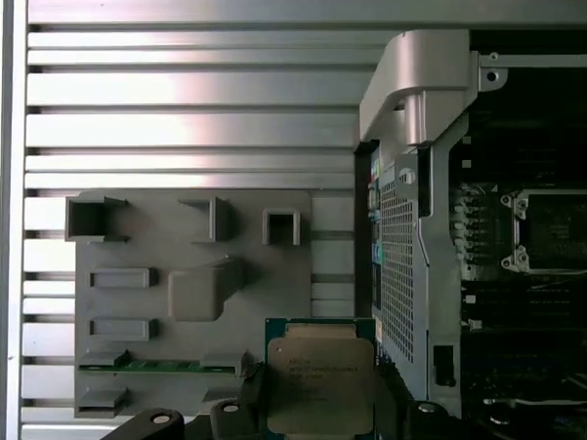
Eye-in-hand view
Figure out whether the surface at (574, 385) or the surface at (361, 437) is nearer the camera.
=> Looks like the surface at (361, 437).
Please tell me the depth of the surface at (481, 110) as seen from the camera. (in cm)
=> Approximately 29.6 cm.
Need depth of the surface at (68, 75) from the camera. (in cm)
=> The surface at (68, 75) sits about 37.3 cm away.
